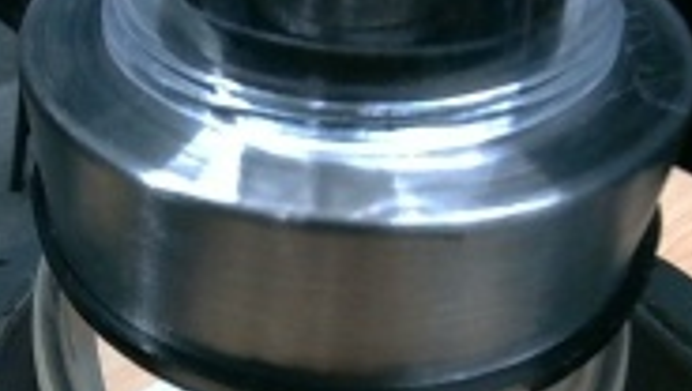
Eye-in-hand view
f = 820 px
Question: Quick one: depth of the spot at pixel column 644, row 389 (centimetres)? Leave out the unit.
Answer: 8.8

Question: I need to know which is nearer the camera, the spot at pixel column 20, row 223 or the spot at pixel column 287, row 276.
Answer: spot at pixel column 287, row 276

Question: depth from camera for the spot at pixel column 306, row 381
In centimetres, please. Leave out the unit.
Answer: 5.9

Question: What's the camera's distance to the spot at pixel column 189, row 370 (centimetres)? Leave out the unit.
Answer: 6.0

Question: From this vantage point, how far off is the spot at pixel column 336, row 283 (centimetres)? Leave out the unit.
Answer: 5.5

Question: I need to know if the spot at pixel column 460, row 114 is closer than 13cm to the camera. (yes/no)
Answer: yes

